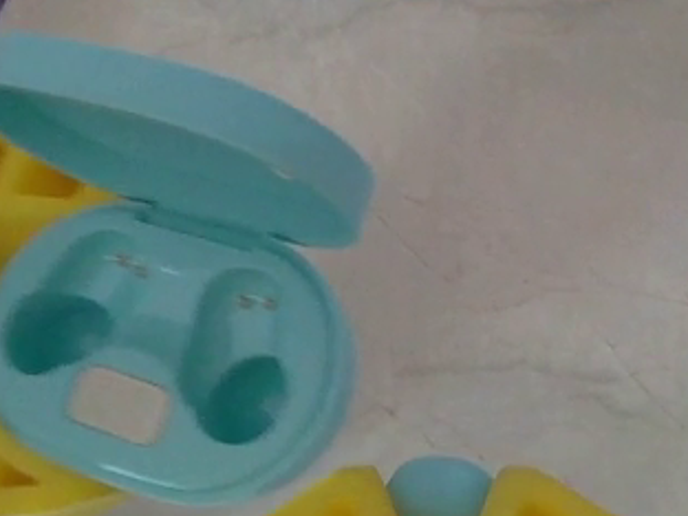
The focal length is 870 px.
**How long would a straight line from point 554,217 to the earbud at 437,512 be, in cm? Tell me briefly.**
approx 32.6 centimeters

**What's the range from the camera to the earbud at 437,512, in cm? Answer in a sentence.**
The earbud at 437,512 sits about 8.4 centimeters away.

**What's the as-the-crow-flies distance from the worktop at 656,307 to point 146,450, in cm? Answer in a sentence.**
I get 28.6 centimeters.

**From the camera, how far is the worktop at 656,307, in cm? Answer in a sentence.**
Its depth is about 36.2 centimeters.

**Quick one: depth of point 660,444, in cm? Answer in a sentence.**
The depth is 35.0 centimeters.

